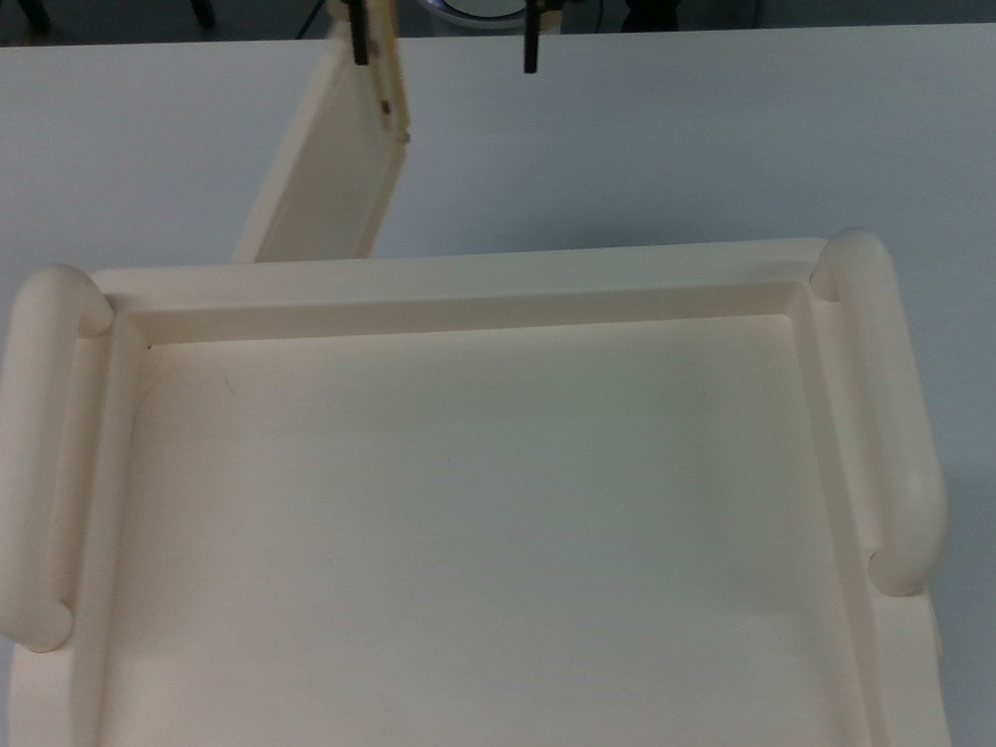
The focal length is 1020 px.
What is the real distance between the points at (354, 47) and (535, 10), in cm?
10.1
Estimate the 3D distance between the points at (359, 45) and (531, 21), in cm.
9.4
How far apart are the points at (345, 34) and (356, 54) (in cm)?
1.1
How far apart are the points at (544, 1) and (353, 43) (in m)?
0.11
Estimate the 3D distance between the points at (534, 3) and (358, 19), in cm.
9.4
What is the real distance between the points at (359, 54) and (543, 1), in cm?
10.5
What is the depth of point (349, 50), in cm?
55.9
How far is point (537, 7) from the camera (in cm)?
53.6
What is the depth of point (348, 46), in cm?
55.7
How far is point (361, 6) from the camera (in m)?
0.55
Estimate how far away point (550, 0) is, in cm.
53.9
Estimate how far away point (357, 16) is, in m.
0.54
